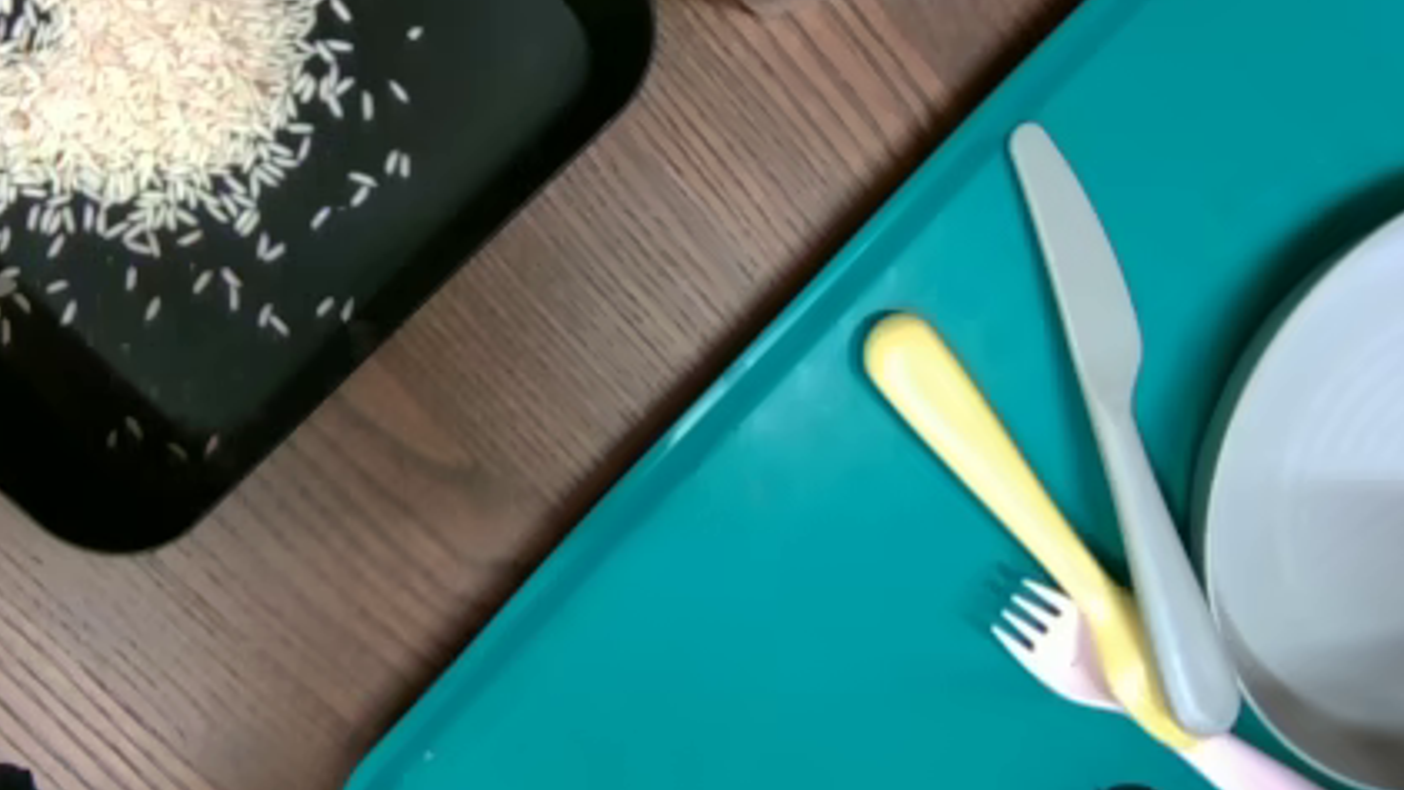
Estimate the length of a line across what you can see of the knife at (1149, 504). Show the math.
True size ~ 17.6 cm
Opposite edges: (1042, 127), (1215, 736)
Apparent size = sqrt((1215 - 1042)**2 + (736 - 127)**2) = 633 px
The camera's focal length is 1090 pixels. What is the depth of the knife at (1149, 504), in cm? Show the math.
Distance from the camera = focal length * true size / apparent size = 1090 * 17.6 / 633 = 30.3 cm
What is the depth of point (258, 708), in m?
0.30
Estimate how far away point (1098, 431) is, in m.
0.30
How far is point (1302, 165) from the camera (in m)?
0.30
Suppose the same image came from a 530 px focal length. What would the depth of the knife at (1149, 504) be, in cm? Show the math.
Distance from the camera = focal length * true size / apparent size = 530 * 17.6 / 633 = 14.7 cm
